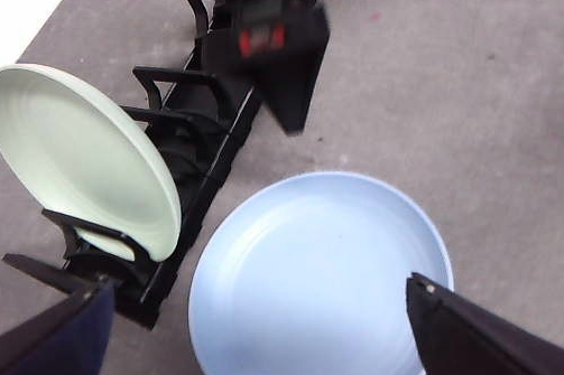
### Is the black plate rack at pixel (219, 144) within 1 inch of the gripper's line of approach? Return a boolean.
false

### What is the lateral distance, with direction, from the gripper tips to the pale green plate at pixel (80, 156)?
Maybe 15.6 centimeters left.

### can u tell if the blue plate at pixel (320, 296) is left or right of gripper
Pretty sure it's right.

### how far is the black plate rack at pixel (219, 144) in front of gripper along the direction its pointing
It's 35.2 centimeters.

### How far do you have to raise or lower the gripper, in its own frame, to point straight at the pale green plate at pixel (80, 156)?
Move 5.5 centimeters down.

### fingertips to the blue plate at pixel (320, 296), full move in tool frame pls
The gripper should go 4.5 centimeters right, 14.1 centimeters down and 22.2 centimeters forward.

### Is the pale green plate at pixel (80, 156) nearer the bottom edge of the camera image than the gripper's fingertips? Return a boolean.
False.

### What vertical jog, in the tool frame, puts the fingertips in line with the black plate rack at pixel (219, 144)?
It's 5.7 centimeters down in the gripper's frame.

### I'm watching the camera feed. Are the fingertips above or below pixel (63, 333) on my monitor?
In the picture, the fingertips are above pixel (63, 333).

